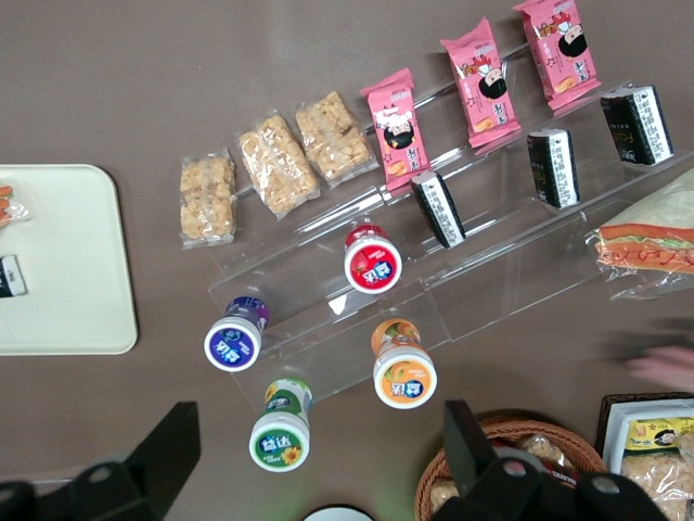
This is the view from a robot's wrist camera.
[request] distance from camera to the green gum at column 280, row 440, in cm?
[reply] The camera is 37.8 centimetres from the green gum at column 280, row 440.
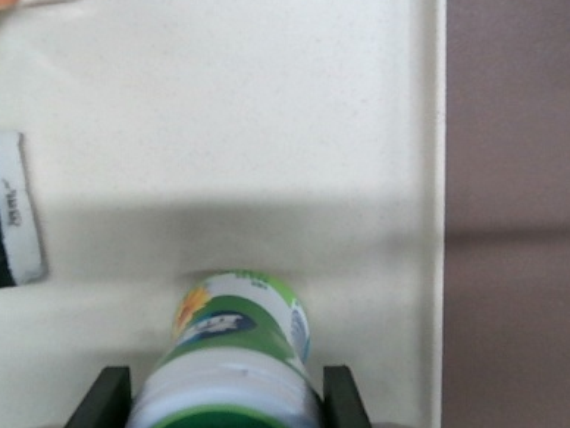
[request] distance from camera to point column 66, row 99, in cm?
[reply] The camera is 20.5 centimetres from point column 66, row 99.
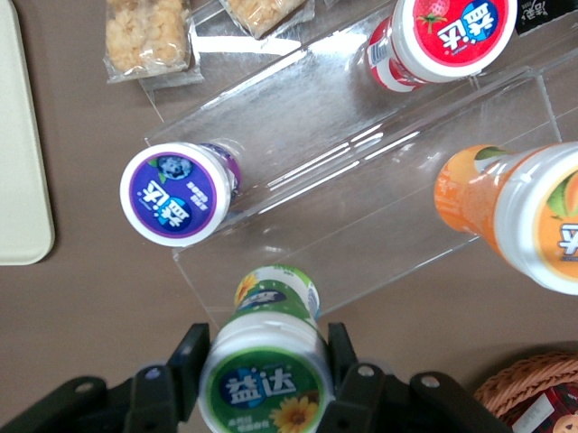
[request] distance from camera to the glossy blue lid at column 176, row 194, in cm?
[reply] The camera is 17.8 centimetres from the glossy blue lid at column 176, row 194.
